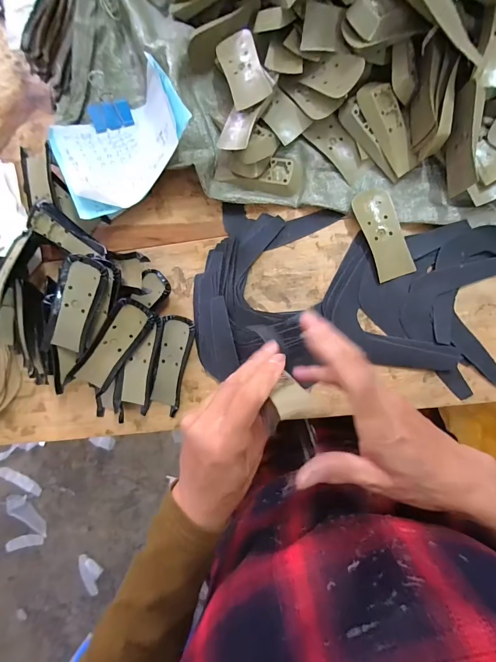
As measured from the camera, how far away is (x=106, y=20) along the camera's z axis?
416 millimetres

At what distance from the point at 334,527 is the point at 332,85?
44.0 cm

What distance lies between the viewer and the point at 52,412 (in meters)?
0.40

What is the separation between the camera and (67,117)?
0.41m

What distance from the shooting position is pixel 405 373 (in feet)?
1.20

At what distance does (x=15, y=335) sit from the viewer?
39.9 centimetres

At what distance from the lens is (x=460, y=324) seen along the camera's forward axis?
364 mm

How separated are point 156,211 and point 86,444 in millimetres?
995

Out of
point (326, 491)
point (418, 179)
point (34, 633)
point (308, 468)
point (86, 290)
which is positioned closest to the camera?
point (308, 468)

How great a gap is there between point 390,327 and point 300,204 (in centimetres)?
18.5

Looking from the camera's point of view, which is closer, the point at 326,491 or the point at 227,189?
the point at 326,491

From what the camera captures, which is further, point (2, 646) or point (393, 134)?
point (2, 646)

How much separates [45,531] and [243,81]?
4.709 feet

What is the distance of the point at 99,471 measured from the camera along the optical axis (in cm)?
110.5

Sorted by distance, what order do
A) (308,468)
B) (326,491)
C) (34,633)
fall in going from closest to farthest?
(308,468) → (326,491) → (34,633)

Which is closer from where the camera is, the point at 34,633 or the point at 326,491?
the point at 326,491

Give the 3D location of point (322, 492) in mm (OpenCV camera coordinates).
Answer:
(70, 152, 294)

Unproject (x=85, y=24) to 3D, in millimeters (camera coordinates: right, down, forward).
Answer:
(-201, -378, 386)

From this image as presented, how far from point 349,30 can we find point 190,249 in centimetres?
29.1

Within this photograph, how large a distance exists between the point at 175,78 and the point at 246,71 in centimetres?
8.3

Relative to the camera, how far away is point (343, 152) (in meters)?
0.39

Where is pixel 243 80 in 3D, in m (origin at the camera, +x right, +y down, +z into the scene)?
(-0.005, -0.289, 0.362)

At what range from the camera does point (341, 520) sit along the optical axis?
0.776 ft
